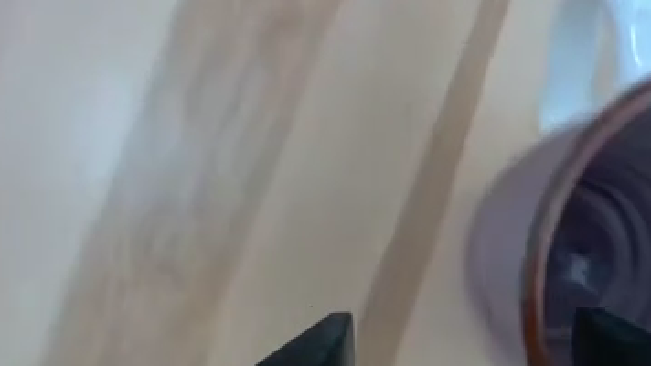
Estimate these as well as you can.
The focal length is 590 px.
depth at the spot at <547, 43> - 200 millimeters
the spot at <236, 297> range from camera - 197 millimeters
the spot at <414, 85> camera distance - 200 millimeters
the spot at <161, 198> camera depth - 199 millimeters
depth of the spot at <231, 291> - 197 millimeters
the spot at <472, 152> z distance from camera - 199 millimeters
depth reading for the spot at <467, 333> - 196 millimeters
